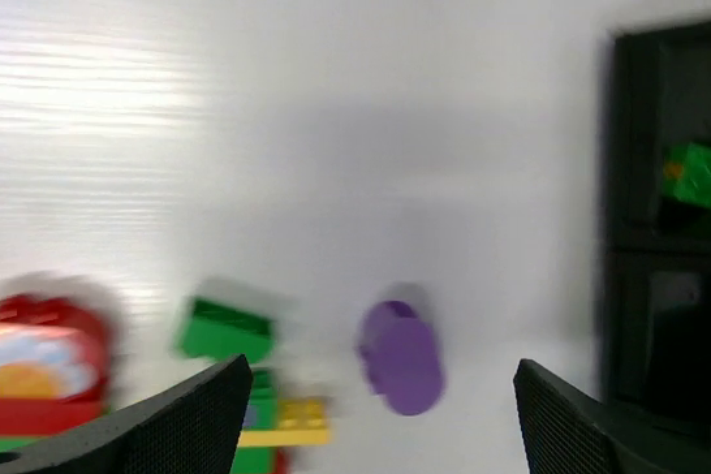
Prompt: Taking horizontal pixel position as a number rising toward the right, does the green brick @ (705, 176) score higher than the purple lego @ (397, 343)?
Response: Yes

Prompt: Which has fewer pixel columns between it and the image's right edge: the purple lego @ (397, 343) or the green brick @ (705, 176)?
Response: The green brick

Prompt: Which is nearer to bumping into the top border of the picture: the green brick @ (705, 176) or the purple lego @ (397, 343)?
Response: The green brick

